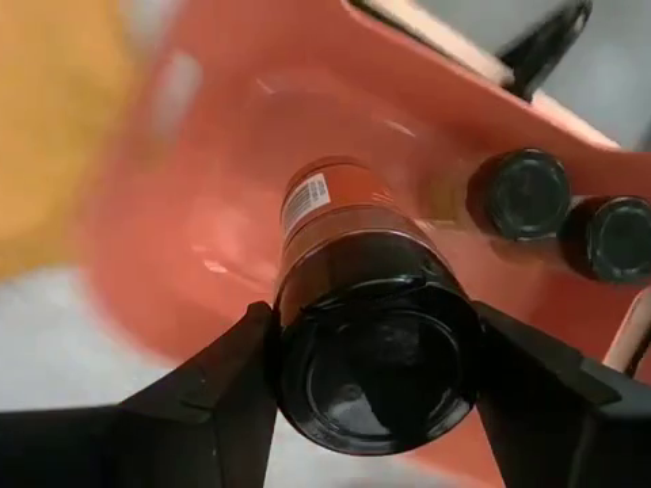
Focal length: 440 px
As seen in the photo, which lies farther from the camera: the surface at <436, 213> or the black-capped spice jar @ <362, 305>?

surface at <436, 213>

